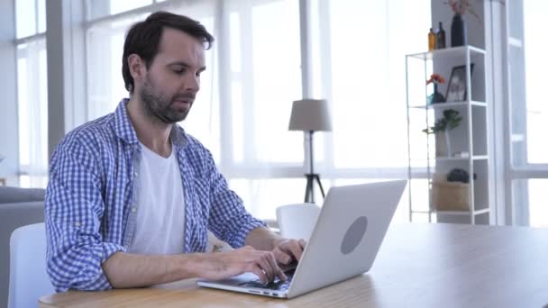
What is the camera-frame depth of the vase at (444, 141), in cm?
423.4
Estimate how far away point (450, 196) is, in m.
4.117
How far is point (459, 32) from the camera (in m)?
4.184
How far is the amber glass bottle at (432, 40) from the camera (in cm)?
426.2
